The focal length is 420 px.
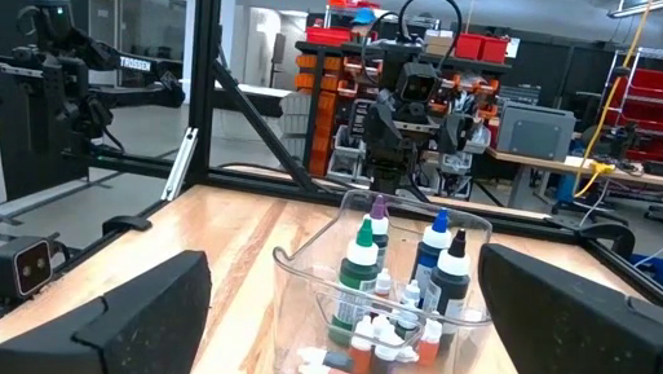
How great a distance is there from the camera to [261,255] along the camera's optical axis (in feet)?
1.799

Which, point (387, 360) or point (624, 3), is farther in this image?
point (624, 3)

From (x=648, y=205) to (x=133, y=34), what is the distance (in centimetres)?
543.1

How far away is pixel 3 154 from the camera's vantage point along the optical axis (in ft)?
8.016

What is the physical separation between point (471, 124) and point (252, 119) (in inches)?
14.78

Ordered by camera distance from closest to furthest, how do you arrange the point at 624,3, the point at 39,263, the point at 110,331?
the point at 110,331
the point at 39,263
the point at 624,3

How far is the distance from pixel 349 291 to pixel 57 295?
30.7 centimetres

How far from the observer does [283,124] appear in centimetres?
293.3

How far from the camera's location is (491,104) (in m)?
2.276

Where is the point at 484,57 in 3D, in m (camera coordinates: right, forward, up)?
(0.792, 2.224, 0.676)

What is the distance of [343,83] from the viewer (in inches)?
100.48

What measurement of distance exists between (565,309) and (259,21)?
504.8 cm

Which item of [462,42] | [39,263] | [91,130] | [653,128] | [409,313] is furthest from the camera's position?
[653,128]

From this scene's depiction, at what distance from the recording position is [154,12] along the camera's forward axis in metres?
4.234

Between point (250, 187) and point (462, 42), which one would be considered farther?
point (462, 42)

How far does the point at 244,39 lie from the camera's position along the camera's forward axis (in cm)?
467.2

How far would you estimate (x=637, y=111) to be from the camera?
350.3 cm

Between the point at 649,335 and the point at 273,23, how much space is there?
502.0 cm

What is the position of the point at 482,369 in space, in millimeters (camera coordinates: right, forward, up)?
(140, 394, -170)

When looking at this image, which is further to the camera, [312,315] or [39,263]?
[39,263]

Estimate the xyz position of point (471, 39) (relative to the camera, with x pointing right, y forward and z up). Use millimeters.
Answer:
(723, 2217, 770)

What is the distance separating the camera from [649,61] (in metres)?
4.047

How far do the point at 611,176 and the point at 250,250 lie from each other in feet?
7.440
